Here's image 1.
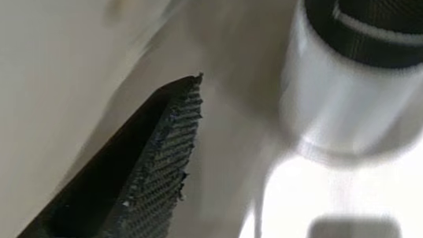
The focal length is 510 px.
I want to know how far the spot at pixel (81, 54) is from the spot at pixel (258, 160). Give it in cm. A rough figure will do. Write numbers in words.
Ten centimetres.
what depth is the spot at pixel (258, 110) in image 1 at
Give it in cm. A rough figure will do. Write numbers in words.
Twenty-eight centimetres.
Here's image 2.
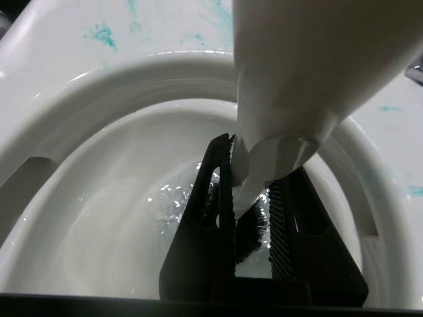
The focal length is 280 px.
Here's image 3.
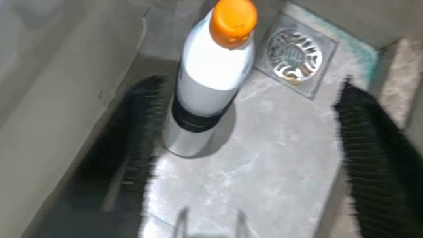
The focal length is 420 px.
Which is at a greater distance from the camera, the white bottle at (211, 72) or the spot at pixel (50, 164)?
The spot at pixel (50, 164).
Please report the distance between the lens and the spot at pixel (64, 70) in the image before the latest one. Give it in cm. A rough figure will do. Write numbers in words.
Twenty centimetres.
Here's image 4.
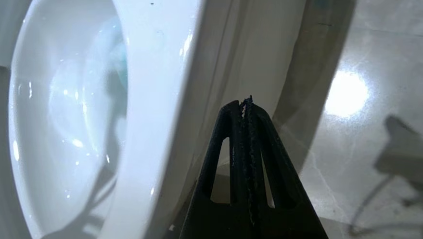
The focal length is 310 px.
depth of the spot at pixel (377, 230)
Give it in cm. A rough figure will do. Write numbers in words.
Fifty-four centimetres.
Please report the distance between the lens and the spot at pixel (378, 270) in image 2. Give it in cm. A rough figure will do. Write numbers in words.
Twenty centimetres.
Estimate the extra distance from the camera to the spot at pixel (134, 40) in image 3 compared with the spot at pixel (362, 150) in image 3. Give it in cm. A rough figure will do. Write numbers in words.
Forty-seven centimetres.
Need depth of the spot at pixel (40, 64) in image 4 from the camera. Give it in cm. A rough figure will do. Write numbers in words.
Forty-five centimetres.
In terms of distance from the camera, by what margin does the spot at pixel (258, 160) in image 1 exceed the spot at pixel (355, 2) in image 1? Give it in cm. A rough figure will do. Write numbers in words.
Sixteen centimetres.
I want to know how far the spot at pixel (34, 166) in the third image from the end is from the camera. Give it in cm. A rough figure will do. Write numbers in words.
Twenty-three centimetres.
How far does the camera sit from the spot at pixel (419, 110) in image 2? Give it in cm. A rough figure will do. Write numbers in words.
Nineteen centimetres.
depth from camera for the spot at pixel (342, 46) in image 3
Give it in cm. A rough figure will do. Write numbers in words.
Sixty-two centimetres.
